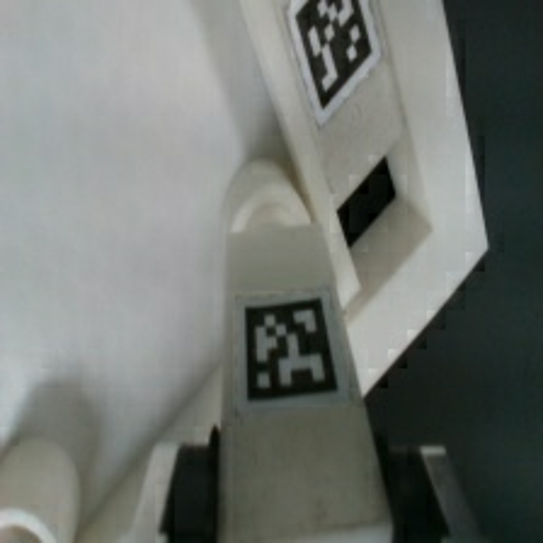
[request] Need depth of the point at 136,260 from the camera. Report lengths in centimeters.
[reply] 15.3
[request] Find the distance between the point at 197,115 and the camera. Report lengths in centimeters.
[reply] 14.7
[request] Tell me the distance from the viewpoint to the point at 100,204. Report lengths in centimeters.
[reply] 14.6
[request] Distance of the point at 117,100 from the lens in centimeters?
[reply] 14.0
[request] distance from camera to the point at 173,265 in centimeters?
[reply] 15.7
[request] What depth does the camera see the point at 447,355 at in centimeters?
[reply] 19.8
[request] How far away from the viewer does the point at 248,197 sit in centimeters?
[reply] 11.4
